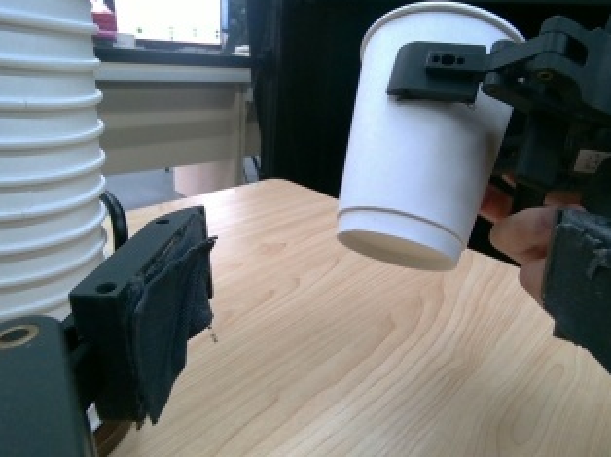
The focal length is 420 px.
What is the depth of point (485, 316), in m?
0.39
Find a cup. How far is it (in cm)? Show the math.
Location: (425, 142)
Opposite edges: (354, 122), (498, 145)
Size in the image = √((498 − 354)² + (145 − 122)²) = 146 px
Real size ≈ 6.5 cm
Distance from the camera = focal length × real size ÷ size in the image = 420 × 6.5 ÷ 146 = 18.7 cm
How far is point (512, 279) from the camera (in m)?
0.46
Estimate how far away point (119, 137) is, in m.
1.58
